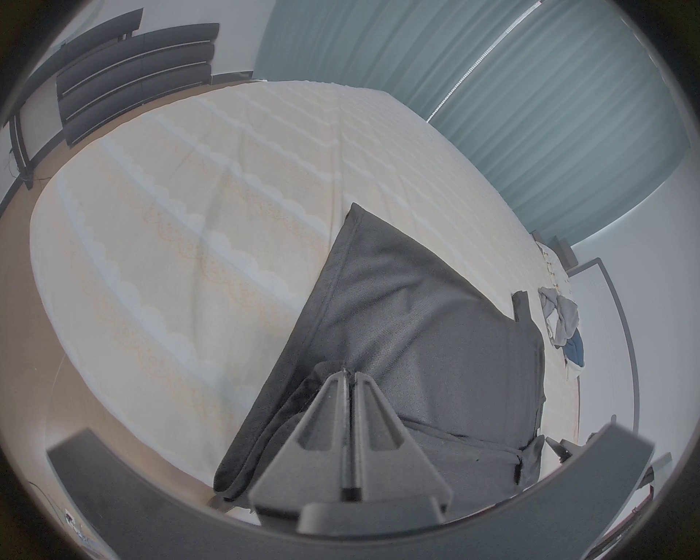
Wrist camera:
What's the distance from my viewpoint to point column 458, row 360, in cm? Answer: 19.2
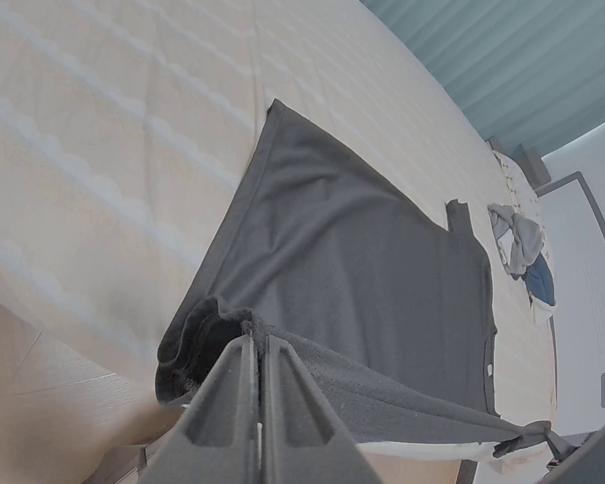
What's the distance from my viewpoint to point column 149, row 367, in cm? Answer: 15.0
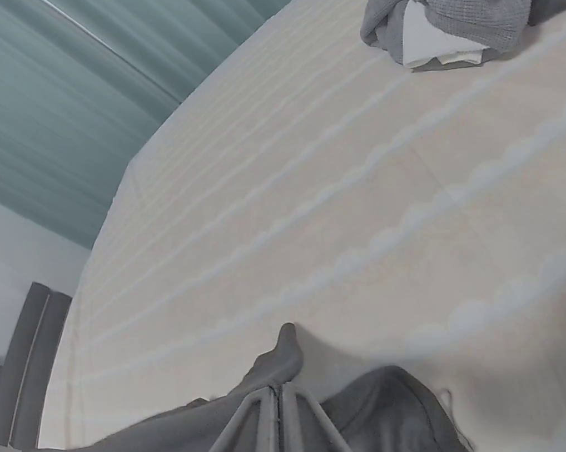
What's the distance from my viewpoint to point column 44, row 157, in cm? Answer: 154.2
